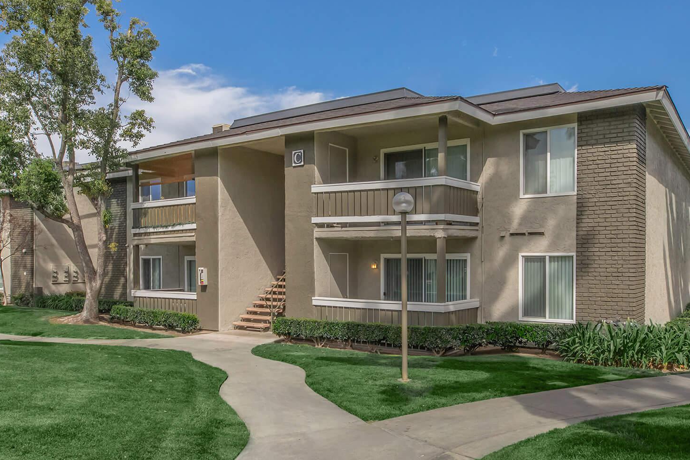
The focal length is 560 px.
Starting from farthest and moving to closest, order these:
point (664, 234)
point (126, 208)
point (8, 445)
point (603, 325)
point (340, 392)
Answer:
point (126, 208)
point (664, 234)
point (603, 325)
point (340, 392)
point (8, 445)

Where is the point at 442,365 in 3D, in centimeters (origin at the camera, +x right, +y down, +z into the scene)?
(199, 274, 1109)

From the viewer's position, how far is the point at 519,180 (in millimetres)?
13637

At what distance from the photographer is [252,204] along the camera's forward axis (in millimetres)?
18968

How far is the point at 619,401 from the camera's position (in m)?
7.81

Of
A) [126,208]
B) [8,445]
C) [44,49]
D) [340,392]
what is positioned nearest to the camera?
[8,445]

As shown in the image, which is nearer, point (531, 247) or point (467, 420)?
point (467, 420)

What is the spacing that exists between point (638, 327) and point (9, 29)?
19.6 m

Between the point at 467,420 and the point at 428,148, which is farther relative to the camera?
the point at 428,148

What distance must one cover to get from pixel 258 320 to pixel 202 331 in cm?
177

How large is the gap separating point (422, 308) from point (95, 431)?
8.17m

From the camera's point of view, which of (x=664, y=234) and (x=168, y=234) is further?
(x=168, y=234)

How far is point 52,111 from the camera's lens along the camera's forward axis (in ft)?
65.5

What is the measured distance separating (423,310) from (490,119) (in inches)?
195

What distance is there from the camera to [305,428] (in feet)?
24.6

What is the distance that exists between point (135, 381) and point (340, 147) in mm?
9002

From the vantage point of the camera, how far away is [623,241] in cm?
1194

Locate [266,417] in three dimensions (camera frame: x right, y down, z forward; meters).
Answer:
(-1.08, 2.67, 8.09)

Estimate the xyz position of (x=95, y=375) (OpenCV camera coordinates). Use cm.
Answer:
(-396, 237, 963)

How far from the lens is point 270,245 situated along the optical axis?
19579mm

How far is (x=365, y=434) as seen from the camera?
706 cm

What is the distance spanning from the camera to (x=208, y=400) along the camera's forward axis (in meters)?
8.90

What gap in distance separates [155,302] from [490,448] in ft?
52.0
